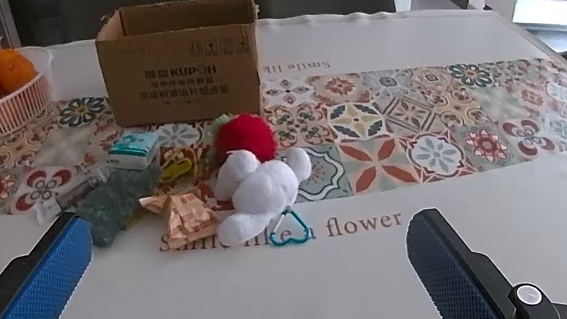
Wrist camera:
Prompt: Would a ruler show the cardboard box at (181, 60) as wider than 11 cm? Return a boolean.
Response: true

Prompt: What's the camera's distance to the cardboard box at (181, 60), in centimeters?
Response: 53.2

Prompt: The white plush toy at (261, 192) — depth, in centimeters?
Response: 40.0

